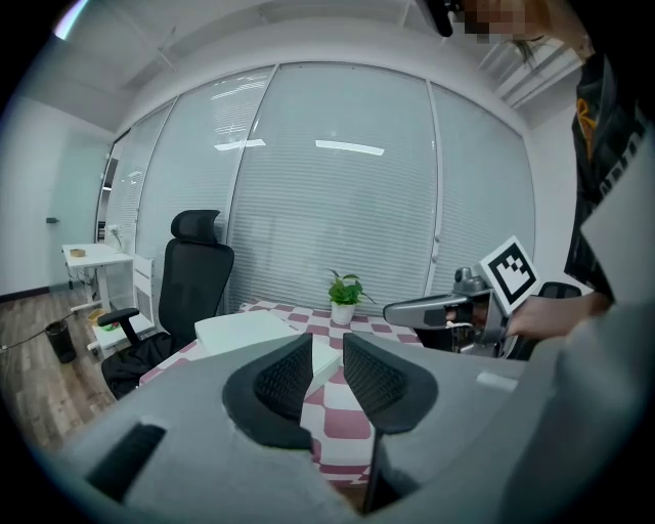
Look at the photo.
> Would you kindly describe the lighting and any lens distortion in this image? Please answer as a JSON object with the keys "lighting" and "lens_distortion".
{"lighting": "bright indoor lighting", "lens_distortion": "strong fisheye curvature with dark corners"}
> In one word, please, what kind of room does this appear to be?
Office
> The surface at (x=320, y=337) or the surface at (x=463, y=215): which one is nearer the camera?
The surface at (x=320, y=337).
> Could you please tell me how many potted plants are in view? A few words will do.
Just one potted plant.
